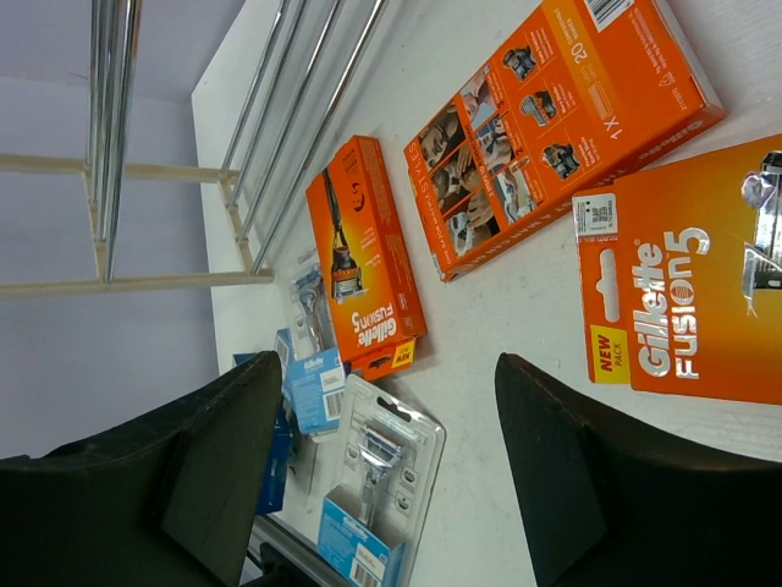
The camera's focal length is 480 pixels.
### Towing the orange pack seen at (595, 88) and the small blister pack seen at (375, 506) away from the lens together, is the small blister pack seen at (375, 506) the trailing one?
no

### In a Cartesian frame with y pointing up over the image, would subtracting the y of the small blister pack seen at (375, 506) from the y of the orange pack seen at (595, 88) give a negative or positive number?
positive

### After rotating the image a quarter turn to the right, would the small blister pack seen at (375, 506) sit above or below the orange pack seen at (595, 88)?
above

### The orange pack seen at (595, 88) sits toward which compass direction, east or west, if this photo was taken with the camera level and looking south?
west

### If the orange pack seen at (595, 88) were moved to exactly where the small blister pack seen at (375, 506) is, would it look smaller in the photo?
yes

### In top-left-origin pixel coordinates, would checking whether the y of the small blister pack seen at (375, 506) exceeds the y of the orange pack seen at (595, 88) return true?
yes

